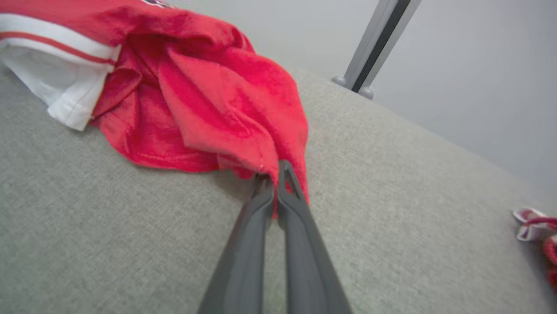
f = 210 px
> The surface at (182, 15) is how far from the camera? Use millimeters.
118
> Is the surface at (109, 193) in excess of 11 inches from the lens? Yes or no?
no
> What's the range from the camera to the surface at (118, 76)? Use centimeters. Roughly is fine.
13
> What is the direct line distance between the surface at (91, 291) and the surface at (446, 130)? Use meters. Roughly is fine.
0.66
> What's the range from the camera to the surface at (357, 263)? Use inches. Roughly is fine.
5
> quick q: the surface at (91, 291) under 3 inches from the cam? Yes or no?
no
